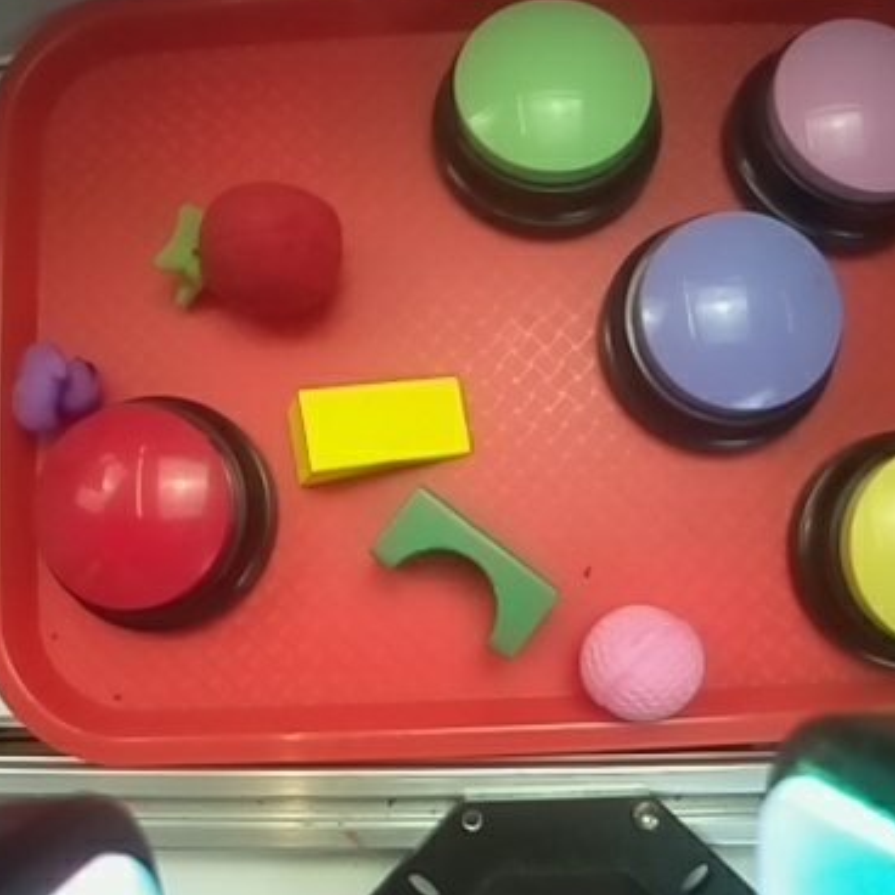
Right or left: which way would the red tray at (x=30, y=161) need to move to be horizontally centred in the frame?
right

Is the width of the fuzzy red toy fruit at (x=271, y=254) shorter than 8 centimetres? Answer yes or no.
yes

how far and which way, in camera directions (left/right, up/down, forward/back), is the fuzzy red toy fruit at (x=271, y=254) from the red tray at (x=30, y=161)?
right 10.6 centimetres, down 5.1 centimetres and back 2.6 centimetres

